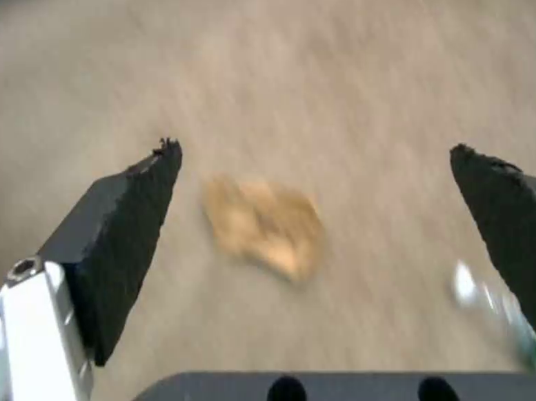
the crumpled tan paper bag depth value = 49.0 cm
the crumpled tan paper bag maximum length = 19.8 cm
